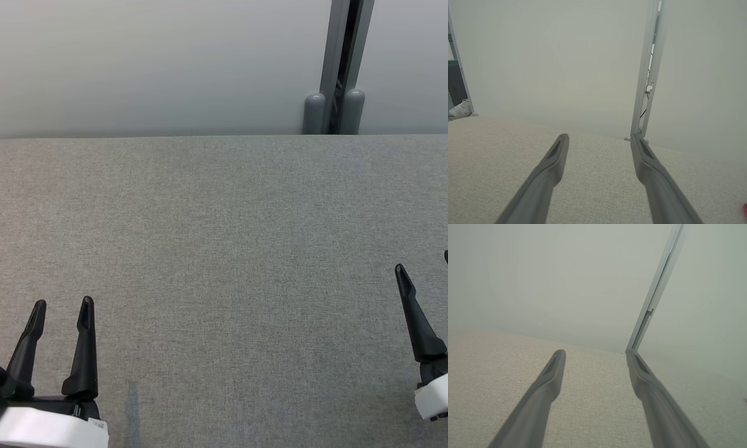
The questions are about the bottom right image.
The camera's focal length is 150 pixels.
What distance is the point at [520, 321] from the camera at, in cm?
69.7 centimetres
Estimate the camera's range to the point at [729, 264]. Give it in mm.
695 millimetres
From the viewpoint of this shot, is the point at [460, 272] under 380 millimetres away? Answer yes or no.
no
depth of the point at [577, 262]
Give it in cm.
63.2 centimetres
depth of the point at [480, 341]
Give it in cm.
37.5 centimetres
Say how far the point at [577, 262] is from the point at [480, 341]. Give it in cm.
45.7 centimetres
